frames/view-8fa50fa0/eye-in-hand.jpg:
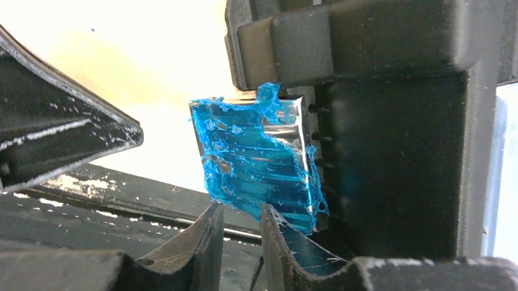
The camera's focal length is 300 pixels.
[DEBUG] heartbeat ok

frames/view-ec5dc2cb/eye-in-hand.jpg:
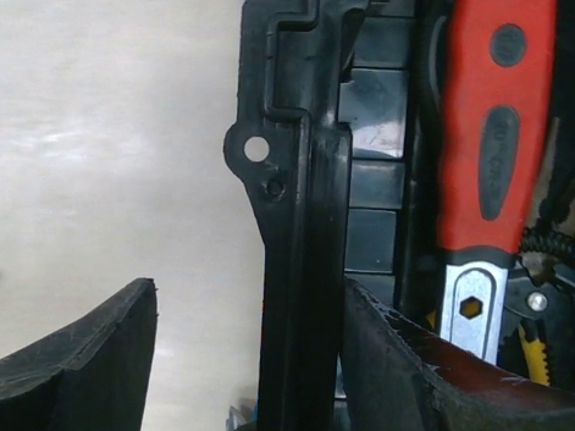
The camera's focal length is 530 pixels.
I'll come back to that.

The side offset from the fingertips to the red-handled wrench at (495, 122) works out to seven centimetres right.
